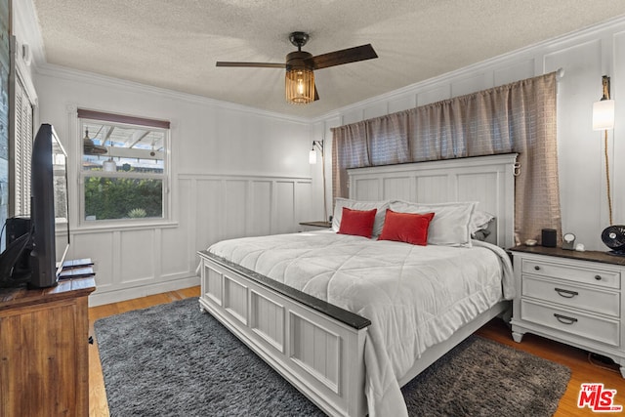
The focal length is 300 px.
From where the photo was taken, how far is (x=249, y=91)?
3.92 m

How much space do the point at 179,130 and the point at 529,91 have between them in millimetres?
3968

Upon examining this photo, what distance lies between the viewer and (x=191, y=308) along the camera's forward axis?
3268mm

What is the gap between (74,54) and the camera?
9.53 feet

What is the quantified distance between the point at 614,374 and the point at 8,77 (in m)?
4.42

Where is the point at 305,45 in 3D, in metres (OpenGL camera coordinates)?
(-0.07, 1.47, -2.73)

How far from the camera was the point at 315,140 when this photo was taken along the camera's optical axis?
17.7 ft

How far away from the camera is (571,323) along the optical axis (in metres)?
2.27

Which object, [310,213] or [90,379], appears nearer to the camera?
[90,379]

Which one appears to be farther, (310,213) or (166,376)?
(310,213)

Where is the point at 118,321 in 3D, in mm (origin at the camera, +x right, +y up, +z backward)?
(-1885, -1101, -2949)

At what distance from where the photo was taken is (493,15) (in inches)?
91.2

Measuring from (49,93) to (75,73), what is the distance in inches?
13.2

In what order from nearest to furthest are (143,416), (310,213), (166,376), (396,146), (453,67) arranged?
(143,416)
(166,376)
(453,67)
(396,146)
(310,213)

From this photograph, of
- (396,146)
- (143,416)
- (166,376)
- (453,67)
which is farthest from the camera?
(396,146)

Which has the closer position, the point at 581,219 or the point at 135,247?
the point at 581,219

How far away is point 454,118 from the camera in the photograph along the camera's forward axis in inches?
133

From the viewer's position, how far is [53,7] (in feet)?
7.20

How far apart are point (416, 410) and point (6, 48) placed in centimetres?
319

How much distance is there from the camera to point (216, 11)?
224 cm

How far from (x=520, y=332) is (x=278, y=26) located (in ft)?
10.5

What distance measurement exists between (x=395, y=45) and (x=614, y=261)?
2378mm

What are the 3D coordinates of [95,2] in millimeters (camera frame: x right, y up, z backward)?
(-1538, 1458, -2146)
